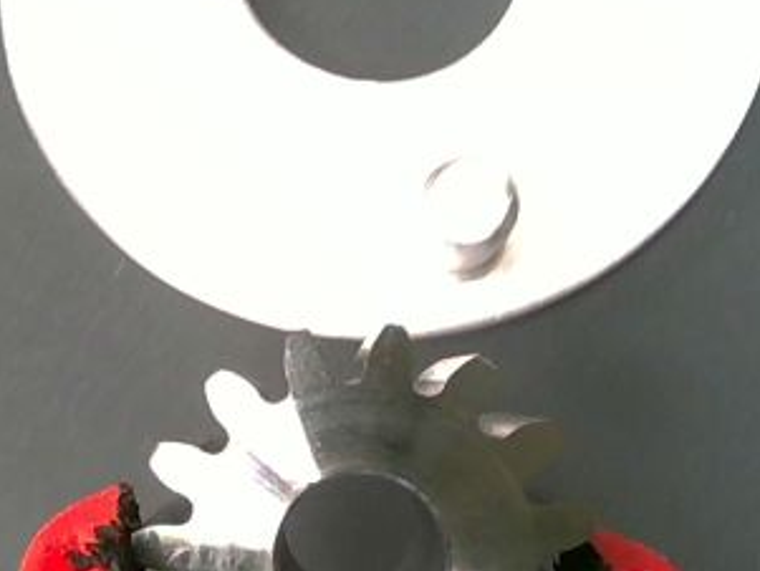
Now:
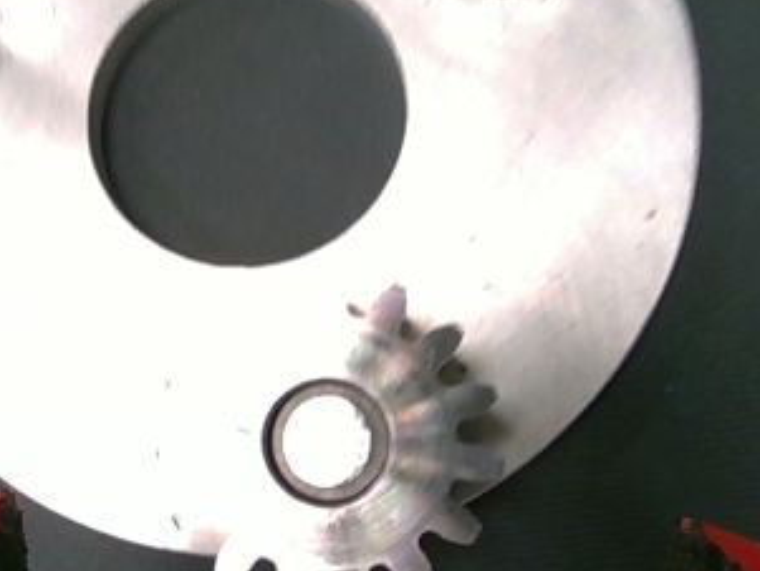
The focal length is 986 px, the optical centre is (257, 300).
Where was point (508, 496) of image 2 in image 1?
[591, 301]
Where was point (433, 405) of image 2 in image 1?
moved
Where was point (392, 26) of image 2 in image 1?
out of view
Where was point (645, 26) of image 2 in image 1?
out of view
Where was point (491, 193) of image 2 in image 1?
[592, 33]
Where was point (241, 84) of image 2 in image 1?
out of view
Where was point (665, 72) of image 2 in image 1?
out of view
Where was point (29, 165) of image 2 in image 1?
out of view
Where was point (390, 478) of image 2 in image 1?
moved
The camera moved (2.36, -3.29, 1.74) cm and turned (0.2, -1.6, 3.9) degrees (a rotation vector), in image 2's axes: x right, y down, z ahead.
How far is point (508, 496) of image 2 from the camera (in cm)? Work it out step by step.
Match in image 1: (591, 301)
Lens distortion: small
Corrected for the turn = (591, 301) rotated by (-0.2, 1.6, -3.9) degrees = (621, 281)
Shift in y = 281 - 496 = -215 px
Pixels from centre = 281 - 300 = -19 px
Depth = (focal length * move down - pixels from centre * move ahead) / shift = (986 * (-3.29) - (-19) * 1.74) / (-215) = (-3243.94 - (-33.06)) / (-215) = -3210.88 / (-215) = 14.9 cm
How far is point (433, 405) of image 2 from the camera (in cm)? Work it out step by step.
Match in image 1: it moved, so can't triangulate
Estimated depth ≈ 13.9 cm
